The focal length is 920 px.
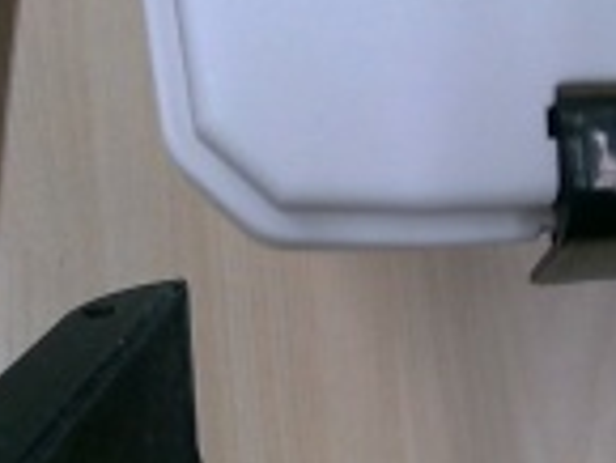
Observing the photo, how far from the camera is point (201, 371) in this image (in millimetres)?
273

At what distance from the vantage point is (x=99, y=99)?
0.271 meters

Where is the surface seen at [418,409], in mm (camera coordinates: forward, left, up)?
(276, -34, -54)

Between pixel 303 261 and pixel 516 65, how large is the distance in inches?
5.97

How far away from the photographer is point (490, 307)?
27.7cm

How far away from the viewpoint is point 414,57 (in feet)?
0.421

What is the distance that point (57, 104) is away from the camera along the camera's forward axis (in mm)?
270

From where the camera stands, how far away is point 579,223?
0.130m

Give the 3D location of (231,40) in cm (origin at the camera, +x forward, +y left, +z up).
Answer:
(12.8, 1.0, 2.6)

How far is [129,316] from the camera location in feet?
0.303

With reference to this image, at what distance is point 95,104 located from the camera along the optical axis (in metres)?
0.271

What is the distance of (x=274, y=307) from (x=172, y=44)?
14.9 centimetres

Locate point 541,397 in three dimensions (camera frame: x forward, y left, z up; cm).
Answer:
(27.8, -7.3, -5.1)

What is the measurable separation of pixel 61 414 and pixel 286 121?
6.3 cm

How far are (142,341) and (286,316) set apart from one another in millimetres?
186

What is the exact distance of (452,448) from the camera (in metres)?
0.277

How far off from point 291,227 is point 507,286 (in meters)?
0.156

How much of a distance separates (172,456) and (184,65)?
0.059 m
